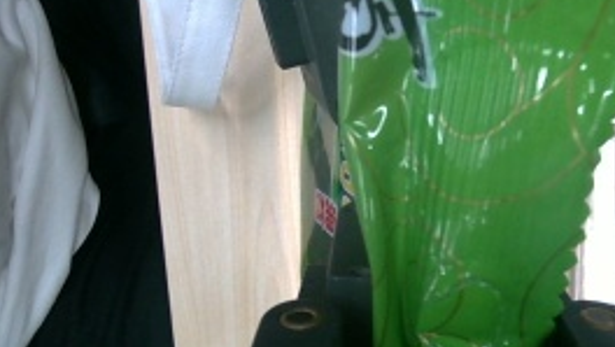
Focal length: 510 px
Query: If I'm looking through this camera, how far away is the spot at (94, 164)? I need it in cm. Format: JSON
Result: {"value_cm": 38.4}
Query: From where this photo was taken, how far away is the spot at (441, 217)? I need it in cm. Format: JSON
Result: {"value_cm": 6.5}
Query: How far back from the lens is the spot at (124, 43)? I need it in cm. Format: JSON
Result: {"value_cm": 37.7}
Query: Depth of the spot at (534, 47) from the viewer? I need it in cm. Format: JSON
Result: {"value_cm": 5.8}
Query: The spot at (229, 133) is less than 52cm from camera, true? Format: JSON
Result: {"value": true}
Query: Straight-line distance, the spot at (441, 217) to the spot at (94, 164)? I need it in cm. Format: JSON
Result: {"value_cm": 36.0}
